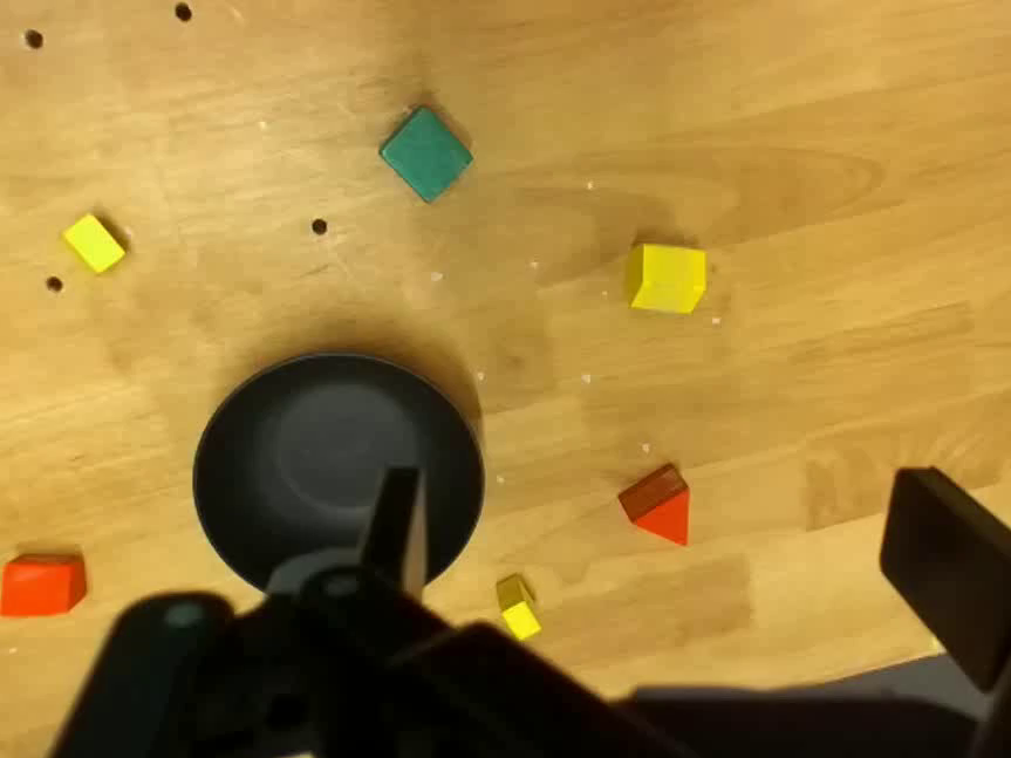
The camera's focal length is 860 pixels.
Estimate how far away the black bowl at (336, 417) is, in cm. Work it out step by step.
Real span ≈ 17.0 cm
Opposite edges: (193, 477), (480, 461)
Apparent span = √((480 − 193)² + (477 − 461)²) = 287 px
Depth = focal length × real span ÷ apparent span = 860 × 17.0 ÷ 287 = 50.9 cm
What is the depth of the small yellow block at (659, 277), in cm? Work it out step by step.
Real span ≈ 4.8 cm
Opposite edges: (627, 274), (705, 283)
Apparent span = √((705 − 627)² + (283 − 274)²) = 79 px
Depth = focal length × real span ÷ apparent span = 860 × 4.8 ÷ 79 = 52.3 cm
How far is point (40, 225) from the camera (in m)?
0.50
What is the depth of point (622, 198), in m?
0.54
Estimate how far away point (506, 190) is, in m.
0.53
